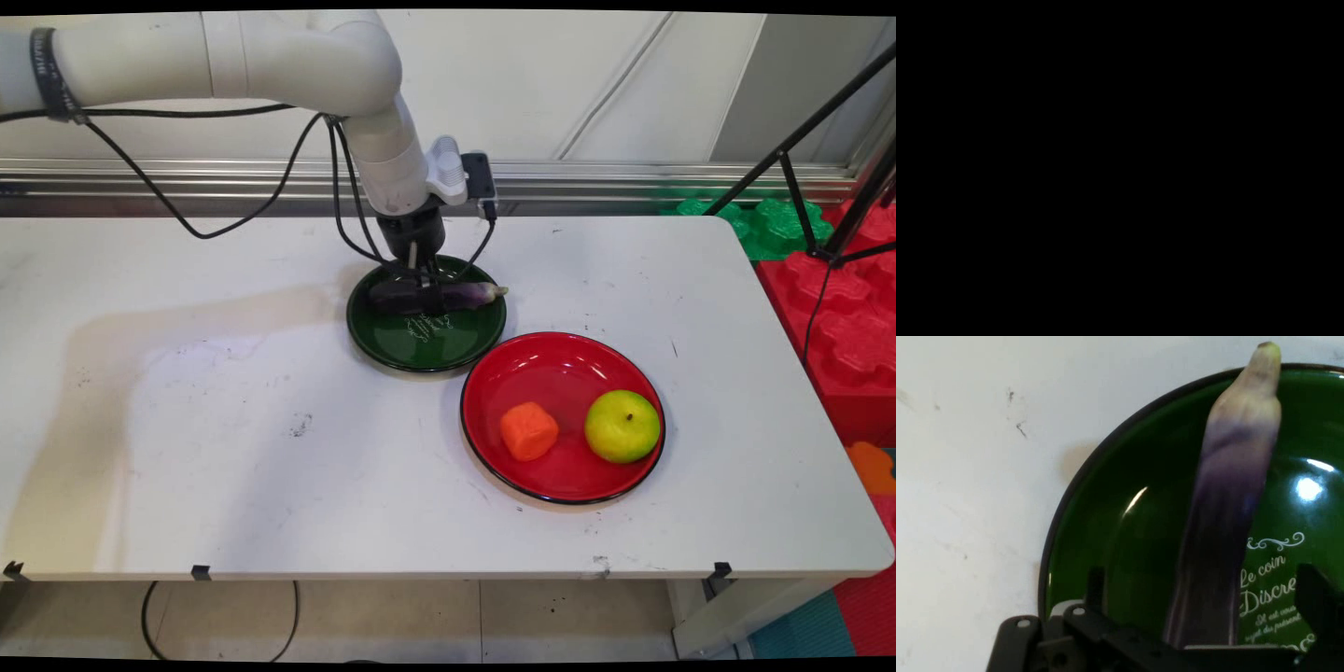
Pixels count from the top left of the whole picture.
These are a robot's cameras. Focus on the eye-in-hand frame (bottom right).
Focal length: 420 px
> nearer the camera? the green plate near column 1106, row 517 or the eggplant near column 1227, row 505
eggplant
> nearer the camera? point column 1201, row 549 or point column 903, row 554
point column 1201, row 549
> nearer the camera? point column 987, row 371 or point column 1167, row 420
point column 1167, row 420
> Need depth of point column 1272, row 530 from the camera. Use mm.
217
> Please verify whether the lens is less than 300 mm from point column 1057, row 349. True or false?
True
